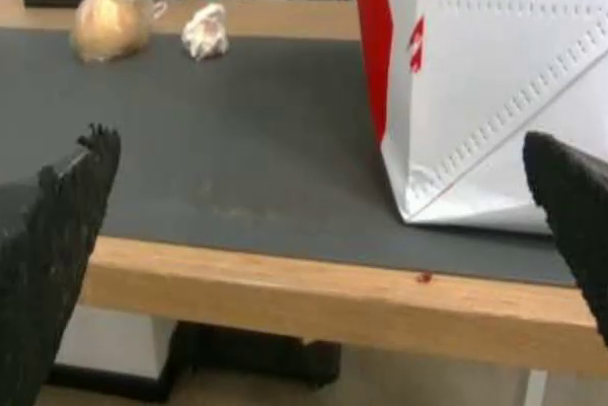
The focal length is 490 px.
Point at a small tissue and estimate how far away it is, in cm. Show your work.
Position in the image: (205, 32)
Edge pixels: (182, 34), (225, 29)
Apparent size = √((225 - 182)² + (34 - 29)²) = 43 px
Actual size ≈ 5.1 cm
Distance = focal length · actual size / apparent size = 490 · 5.1 / 43 = 58.1 cm
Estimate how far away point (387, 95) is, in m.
0.293
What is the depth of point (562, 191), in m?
0.111
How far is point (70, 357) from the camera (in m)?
1.269
